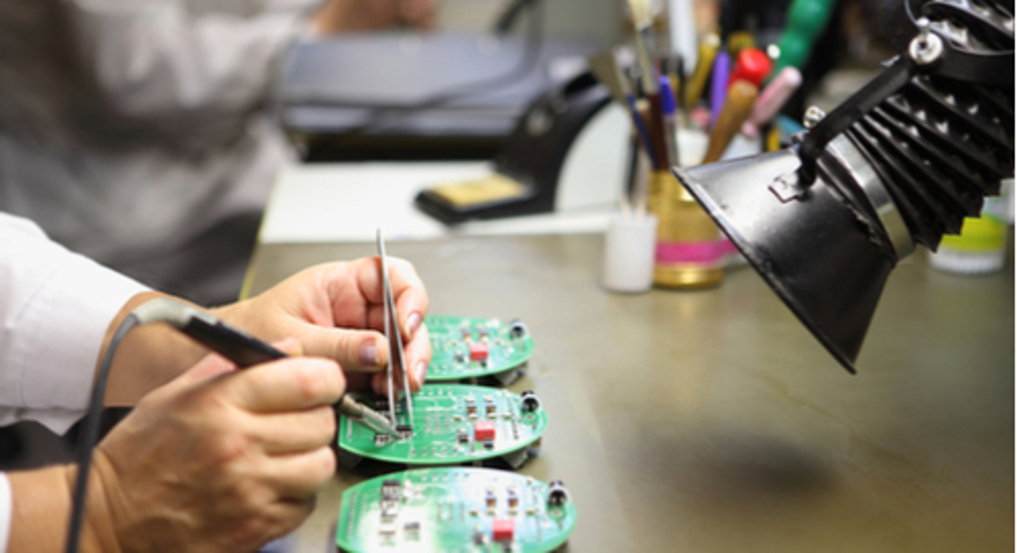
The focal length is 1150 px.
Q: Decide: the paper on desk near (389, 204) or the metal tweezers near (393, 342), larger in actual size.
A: paper on desk
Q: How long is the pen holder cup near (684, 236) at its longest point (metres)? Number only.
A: 0.091
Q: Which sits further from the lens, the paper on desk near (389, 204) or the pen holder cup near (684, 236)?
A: paper on desk
